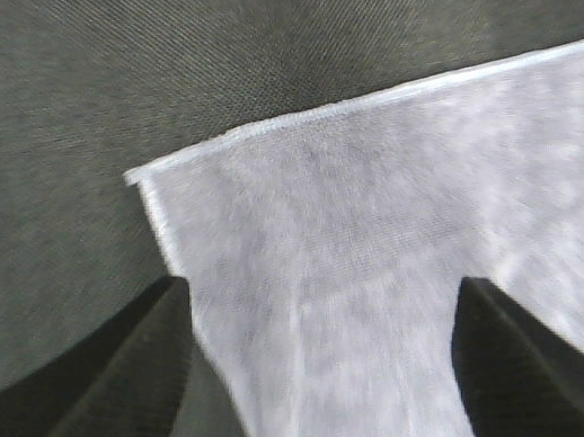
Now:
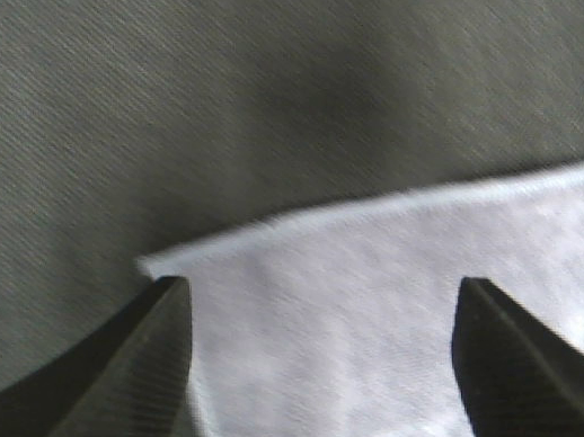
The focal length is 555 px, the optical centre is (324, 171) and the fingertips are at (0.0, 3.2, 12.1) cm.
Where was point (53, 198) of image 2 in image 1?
[53, 129]
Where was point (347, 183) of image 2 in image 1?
[285, 98]
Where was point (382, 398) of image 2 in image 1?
[328, 265]
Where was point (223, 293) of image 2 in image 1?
[191, 191]
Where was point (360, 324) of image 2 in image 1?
[304, 207]
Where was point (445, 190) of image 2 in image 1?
[366, 96]
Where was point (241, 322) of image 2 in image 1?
[206, 212]
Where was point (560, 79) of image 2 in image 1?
[457, 0]
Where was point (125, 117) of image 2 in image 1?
[103, 63]
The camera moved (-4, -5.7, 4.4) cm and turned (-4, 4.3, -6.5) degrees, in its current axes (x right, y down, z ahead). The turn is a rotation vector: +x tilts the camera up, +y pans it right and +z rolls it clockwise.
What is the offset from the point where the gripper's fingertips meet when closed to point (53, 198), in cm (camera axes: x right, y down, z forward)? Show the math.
In image 1: (53, 129)
Lens distortion: small
With the camera's turn undone = (53, 129) rotated by (4, -4.3, 6.5) degrees = (6, 53)
Disparity in y = 53 − 198 = -145 px
Pixels from centre = 53 − 171 = -118 px
Depth = (focal length × move down − pixels from centre × move ahead) ÷ disparity = (555 × (-5.7) − (-118) × 4.4) ÷ (-145) = (-3163.5 − (-519.2)) ÷ (-145) = -2644.3 ÷ (-145) = 18.2 cm
Right of the camera = (x − centre x) × depth ÷ focal length = (53 − 324) × 18.2 ÷ 555 = -8.9 cm
Down from the camera = (y − centre y) × depth ÷ focal length = (198 − 171) × 18.2 ÷ 555 = 0.9 cm
From the fingertips = (right, down, depth) − fingertips = (-8.9, 0.9, 18.2) − (0.0, 3.2, 12.1) = (-8.9, -2.3, 6.1) cm
Between the fingers? no
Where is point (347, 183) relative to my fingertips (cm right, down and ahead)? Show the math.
In image 1: (285, 98)
Lens distortion: small
With the camera's turn undone = (285, 98) rotated by (4, -4.3, 6.5) degrees = (253, 51)
Disparity in y = 51 − 183 = -132 px
Pixels from centre = 51 − 171 = -120 px
Depth = (focal length × move down − pixels from centre × move ahead) ÷ disparity = (555 × (-5.7) − (-120) × 4.4) ÷ (-132) = (-3163.5 − (-528)) ÷ (-132) = -2635.5 ÷ (-132) = 20.0 cm
Right of the camera = (x − centre x) × depth ÷ focal length = (347 − 324) × 20.0 ÷ 555 = 0.8 cm
Down from the camera = (y − centre y) × depth ÷ focal length = (183 − 171) × 20.0 ÷ 555 = 0.4 cm
From the fingertips = (right, down, depth) − fingertips = (0.8, 0.4, 20.0) − (0.0, 3.2, 12.1) = (0.8, -2.8, 7.9) cm
Between the fingers? no
